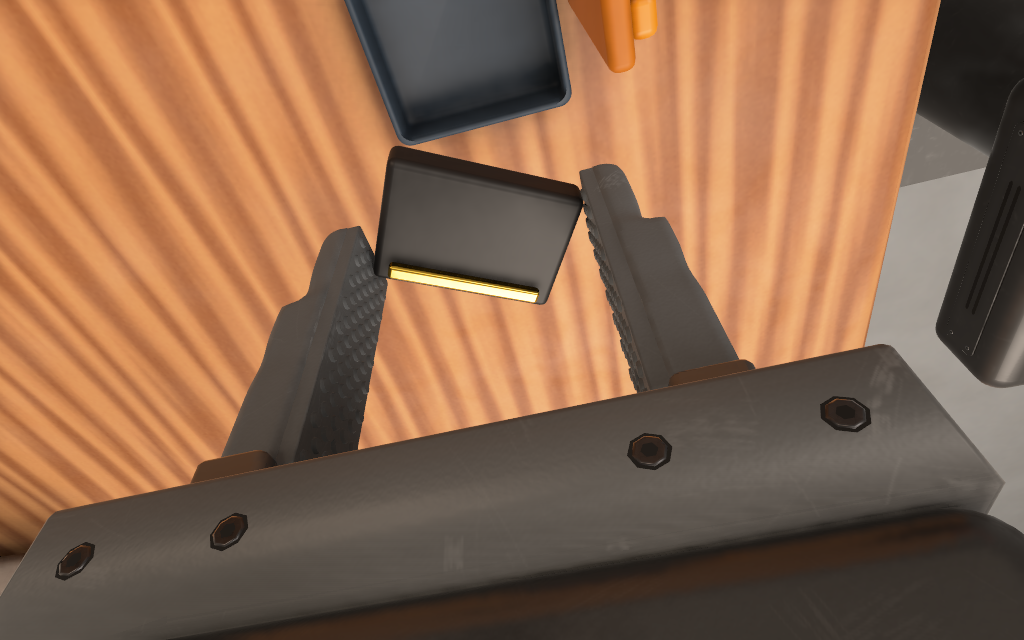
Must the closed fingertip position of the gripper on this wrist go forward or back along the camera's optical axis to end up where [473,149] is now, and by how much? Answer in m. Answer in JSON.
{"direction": "forward", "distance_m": 0.139}

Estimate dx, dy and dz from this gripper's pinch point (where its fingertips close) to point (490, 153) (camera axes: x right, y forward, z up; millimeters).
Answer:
(-2, 141, 61)

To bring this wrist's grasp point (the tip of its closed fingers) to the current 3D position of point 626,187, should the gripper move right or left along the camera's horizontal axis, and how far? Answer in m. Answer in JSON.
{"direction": "right", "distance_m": 0.035}

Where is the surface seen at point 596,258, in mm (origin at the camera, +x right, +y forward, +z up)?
(20, 138, 15)

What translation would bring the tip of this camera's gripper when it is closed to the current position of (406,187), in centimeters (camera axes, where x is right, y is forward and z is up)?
(-1.5, -1.9, 0.7)

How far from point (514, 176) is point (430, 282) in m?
0.034

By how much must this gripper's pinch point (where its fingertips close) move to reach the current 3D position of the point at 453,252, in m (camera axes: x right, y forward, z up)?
(-0.006, -0.007, -0.007)

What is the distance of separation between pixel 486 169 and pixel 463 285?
0.030 m

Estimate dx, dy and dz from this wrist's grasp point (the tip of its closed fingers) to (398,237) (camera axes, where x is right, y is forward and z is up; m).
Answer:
(-0.019, -0.010, -0.004)

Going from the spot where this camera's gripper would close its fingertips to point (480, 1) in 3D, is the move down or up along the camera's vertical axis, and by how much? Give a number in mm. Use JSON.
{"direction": "up", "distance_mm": 113}

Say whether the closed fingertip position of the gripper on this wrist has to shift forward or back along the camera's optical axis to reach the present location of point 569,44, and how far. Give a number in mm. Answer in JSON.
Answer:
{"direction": "forward", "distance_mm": 110}

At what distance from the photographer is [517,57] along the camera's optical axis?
0.262 m

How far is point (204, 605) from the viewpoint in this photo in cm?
6.2

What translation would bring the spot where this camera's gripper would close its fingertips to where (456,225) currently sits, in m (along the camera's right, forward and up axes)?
(-0.004, -0.012, -0.001)

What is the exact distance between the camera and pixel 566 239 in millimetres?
145

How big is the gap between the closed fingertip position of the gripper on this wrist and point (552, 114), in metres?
0.154

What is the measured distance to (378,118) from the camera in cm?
27.9

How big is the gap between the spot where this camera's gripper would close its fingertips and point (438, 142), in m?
0.153

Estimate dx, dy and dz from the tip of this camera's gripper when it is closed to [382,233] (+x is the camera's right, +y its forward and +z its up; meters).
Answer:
(-0.023, -0.011, -0.003)

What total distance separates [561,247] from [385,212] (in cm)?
4.5
